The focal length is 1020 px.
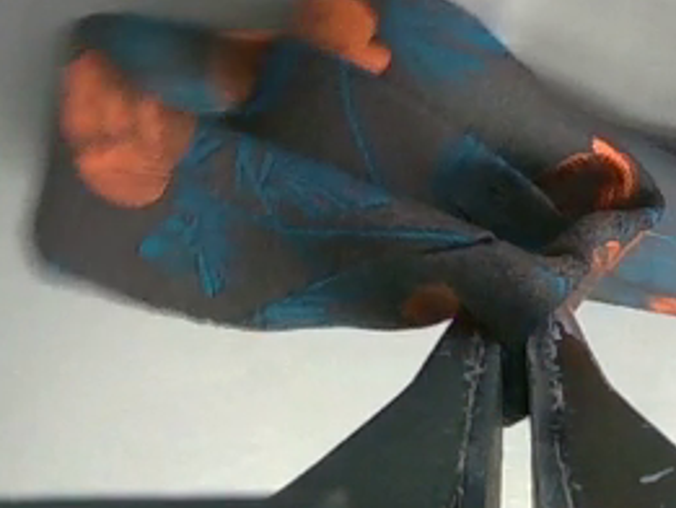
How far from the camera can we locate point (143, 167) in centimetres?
16.2

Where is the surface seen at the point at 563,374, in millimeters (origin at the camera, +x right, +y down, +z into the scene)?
(25, 13, 110)

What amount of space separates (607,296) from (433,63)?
0.295ft

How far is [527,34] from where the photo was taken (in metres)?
0.198

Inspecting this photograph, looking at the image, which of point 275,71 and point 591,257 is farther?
point 275,71

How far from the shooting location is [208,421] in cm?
21.7

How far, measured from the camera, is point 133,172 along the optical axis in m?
0.162

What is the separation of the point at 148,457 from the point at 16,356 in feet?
0.121

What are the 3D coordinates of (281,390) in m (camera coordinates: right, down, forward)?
(-0.011, 0.028, 0.219)

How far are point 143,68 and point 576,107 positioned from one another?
0.091 metres

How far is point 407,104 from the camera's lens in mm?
159

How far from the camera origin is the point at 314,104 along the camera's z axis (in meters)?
0.162

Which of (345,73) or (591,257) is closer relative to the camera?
(591,257)

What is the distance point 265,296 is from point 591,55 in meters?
0.095

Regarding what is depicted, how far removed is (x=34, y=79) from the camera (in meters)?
0.171

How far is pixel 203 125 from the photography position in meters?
0.161

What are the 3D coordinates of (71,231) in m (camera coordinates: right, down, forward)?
(-0.042, -0.004, 0.171)

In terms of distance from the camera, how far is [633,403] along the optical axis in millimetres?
264

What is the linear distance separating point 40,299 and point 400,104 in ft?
0.251

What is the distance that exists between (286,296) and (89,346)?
63 mm
